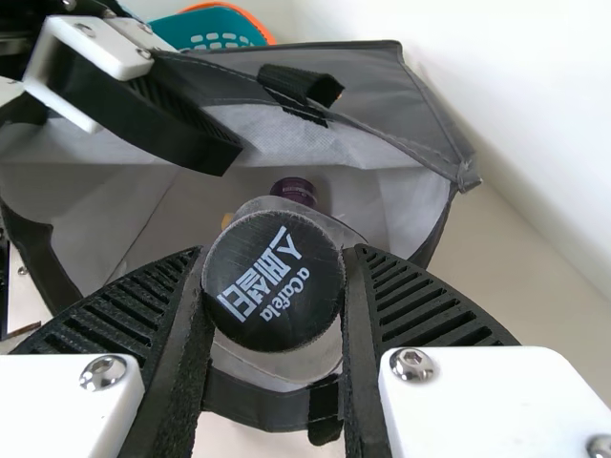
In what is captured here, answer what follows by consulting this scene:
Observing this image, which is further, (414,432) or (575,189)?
(575,189)

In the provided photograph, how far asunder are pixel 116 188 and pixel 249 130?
132mm

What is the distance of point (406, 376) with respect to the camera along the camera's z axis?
0.062 metres

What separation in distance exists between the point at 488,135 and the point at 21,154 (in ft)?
1.419

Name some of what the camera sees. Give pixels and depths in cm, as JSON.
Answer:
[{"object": "teal basket", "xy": [215, 31], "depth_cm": 73.0}]

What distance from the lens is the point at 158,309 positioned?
0.288ft

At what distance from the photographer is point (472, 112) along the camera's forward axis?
43.4 centimetres

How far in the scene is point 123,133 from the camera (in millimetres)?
173

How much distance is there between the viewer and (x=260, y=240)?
97 millimetres

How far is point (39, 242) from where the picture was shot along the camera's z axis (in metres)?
0.203

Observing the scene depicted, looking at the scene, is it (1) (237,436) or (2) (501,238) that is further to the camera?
(2) (501,238)

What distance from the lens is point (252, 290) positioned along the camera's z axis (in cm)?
9.6

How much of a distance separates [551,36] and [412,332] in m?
0.346

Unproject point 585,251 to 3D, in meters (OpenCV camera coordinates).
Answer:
(0.277, 0.023, 0.368)

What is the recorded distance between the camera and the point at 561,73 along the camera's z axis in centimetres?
31.4

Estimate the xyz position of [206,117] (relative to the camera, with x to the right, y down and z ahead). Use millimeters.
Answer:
(-53, -59, 198)

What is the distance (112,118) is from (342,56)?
30.4 centimetres
